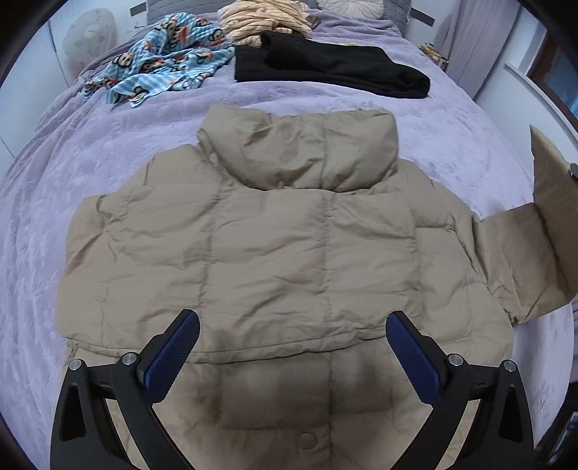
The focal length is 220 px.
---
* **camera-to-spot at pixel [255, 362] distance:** 16cm
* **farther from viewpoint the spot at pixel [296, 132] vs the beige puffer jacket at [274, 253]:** the spot at pixel [296, 132]
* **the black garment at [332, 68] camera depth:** 38cm
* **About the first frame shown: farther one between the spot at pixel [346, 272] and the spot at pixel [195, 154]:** the spot at pixel [195, 154]
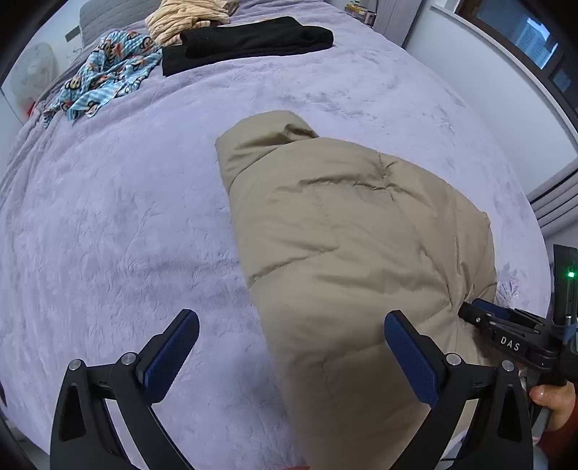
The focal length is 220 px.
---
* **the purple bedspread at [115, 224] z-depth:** 26cm
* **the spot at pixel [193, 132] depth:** 32cm
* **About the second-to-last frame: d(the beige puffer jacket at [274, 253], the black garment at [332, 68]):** 46cm
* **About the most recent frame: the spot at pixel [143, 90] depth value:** 34cm
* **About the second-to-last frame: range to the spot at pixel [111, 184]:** 24cm
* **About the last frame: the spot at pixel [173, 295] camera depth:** 24cm
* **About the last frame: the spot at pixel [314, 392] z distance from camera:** 12cm
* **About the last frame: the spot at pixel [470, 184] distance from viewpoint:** 33cm
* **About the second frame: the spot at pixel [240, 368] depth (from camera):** 22cm
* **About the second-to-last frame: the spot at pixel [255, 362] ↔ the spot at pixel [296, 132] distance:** 23cm
